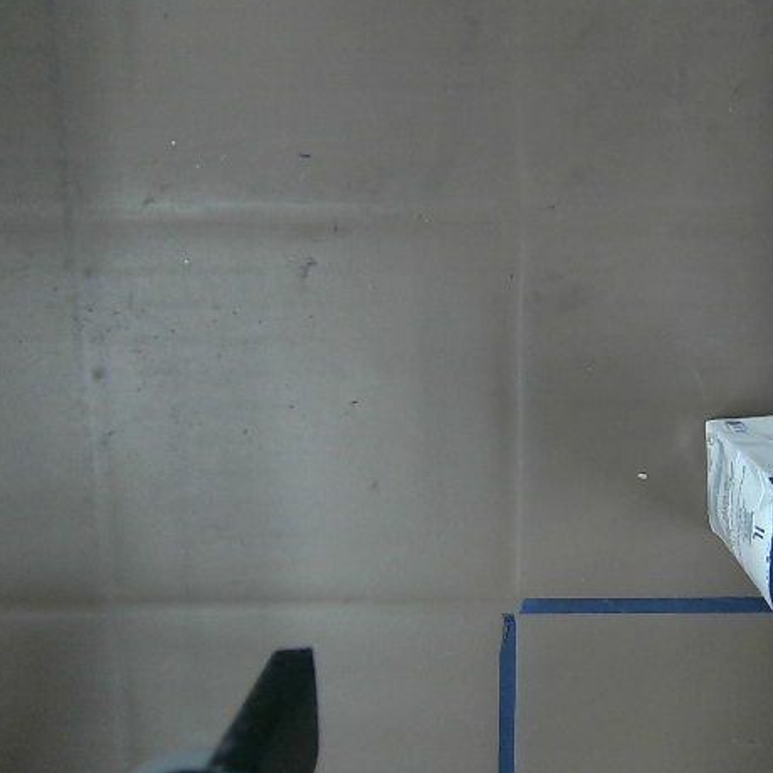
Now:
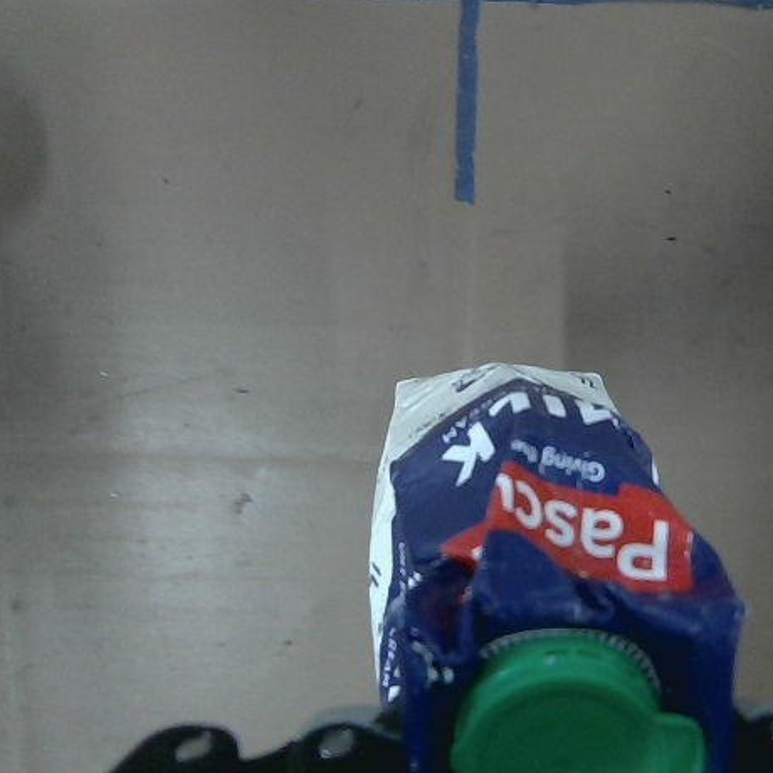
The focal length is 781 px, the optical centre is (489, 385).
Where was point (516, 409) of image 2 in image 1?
moved
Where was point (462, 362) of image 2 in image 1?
[513, 117]
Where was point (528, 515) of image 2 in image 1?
moved
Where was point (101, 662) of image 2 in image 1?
[180, 427]
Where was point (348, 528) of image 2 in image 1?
[409, 287]
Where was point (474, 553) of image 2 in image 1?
moved
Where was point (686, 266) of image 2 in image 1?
[726, 13]
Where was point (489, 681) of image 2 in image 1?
moved
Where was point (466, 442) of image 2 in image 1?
moved
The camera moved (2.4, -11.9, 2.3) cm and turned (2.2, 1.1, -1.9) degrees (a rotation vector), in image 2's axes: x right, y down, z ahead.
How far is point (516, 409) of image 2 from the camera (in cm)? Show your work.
Match in image 1: it moved, so can't triangulate
Depth by eye ≈ 15.8 cm
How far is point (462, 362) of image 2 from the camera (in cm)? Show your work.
Match in image 1: (513, 117)
Lens distortion: small
Corrected for the turn = (513, 117) rotated by (-2.2, -1.1, 1.9) degrees = (506, 151)
Parallax in y = 151 − 362 = -211 px
Pixels from centre = 151 − 385 = -234 px
Depth = (focal length × move down − pixels from centre × move ahead) / parallax = (781 × (-11.9) − (-234) × 2.3) / (-211) = (-9293.9 − (-538.2)) / (-211) = -8755.7 / (-211) = 41.5 cm
